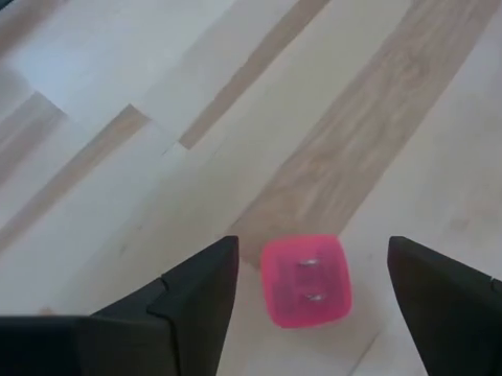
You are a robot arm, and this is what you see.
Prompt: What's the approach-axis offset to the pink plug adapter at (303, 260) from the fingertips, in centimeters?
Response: About 1.8 centimeters.

